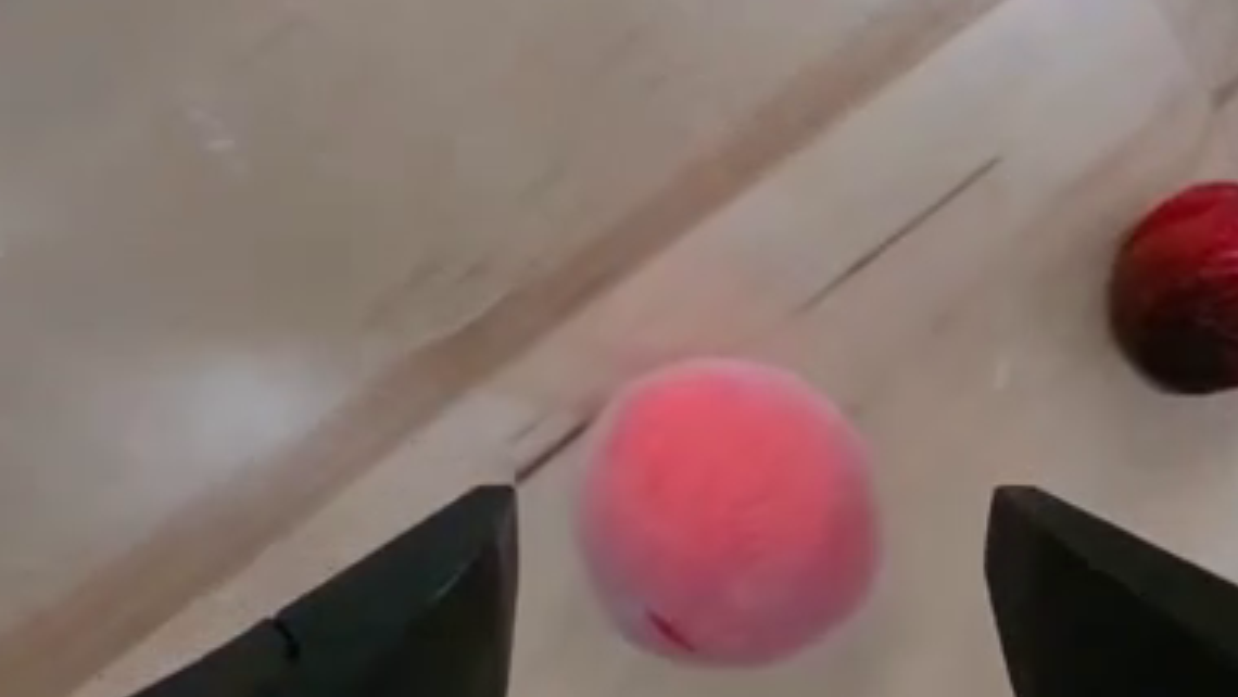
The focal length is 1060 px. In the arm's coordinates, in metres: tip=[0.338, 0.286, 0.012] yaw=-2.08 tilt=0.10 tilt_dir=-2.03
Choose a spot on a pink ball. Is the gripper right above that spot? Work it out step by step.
Pink ball: pixel (728, 509)
Going straight down, the gripper lands at: (775, 542)
Error right in the image: about -0.006 m
Error up in the image: about 0.006 m
Image right, in the arm's axes = (cos(yaw), sin(yaw)) = (cos(-2.08), sin(-2.08)) = (-0.487, -0.873)
Image up, in the arm's axes = (-sin(yaw), cos(yaw)) = (0.873, -0.487)
Move = error right * image right + error up * image up = -0.006 * (-0.487, -0.873) + 0.006 * (0.873, -0.487) = (0.008, 0.002) m
New position = tip + move = (0.338, 0.286) + (0.008, 0.002) = (0.346, 0.288) m
Length of the move = sqrt(0.008^2 + 0.002^2) = 0.008 m
Lined up (within 0.02 m)? 0.008 < 0.02, so yes
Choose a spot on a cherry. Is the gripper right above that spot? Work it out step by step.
Cherry: pixel (1223, 288)
Going straight down, the gripper lands at: (775, 542)
Error right in the image: about 0.049 m
Error up in the image: about 0.024 m
Image right, in the arm's axes = (cos(yaw), sin(yaw)) = (cos(-2.08), sin(-2.08)) = (-0.487, -0.873)
Image up, in the arm's axes = (-sin(yaw), cos(yaw)) = (0.873, -0.487)
Move = error right * image right + error up * image up = 0.049 * (-0.487, -0.873) + 0.024 * (0.873, -0.487) = (-0.003, -0.054) m
New position = tip + move = (0.338, 0.286) + (-0.003, -0.054) = (0.335, 0.232) m
Length of the move = sqrt((-0.003)^2 + (-0.054)^2) = 0.054 m
Lined up (within 0.02 m)? 0.054 >= 0.02, so no
